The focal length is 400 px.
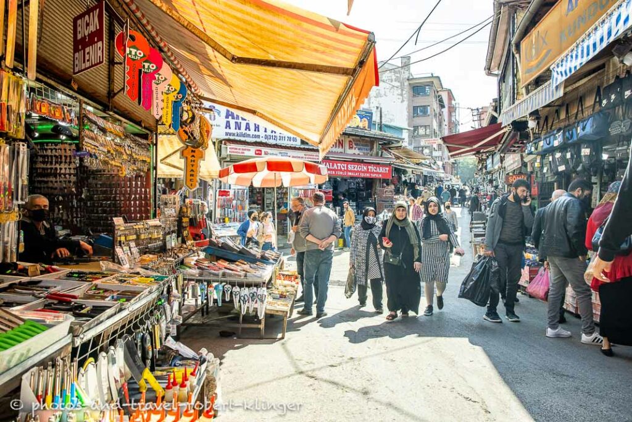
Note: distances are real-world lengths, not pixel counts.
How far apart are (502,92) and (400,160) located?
25.5 ft

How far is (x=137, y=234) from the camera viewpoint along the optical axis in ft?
16.8

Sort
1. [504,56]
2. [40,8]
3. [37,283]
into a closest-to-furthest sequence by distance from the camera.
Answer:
1. [37,283]
2. [40,8]
3. [504,56]

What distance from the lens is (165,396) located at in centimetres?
257

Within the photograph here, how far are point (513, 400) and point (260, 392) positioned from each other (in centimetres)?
235

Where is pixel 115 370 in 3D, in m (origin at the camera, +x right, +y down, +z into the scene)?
(-1.25, 1.00, 2.50)

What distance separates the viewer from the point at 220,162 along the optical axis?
618 inches

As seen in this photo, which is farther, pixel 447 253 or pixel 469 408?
pixel 447 253

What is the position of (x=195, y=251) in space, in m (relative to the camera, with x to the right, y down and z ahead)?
(-1.91, 0.64, 6.33)

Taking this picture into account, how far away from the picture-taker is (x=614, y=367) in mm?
4332

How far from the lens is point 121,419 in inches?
90.2

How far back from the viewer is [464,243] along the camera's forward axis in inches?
638

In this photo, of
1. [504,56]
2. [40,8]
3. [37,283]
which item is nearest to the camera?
[37,283]

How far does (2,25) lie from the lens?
7.46 feet

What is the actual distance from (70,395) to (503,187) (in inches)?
931

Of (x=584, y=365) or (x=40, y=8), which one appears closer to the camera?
(x=40, y=8)

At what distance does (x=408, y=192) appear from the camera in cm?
3102

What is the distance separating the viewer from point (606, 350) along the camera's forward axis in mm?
4668

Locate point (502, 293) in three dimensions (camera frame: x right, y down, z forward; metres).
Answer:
(3.07, 1.35, 6.59)

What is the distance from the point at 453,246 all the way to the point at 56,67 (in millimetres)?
5928

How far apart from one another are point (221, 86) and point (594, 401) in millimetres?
6004

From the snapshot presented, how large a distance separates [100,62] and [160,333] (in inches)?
104
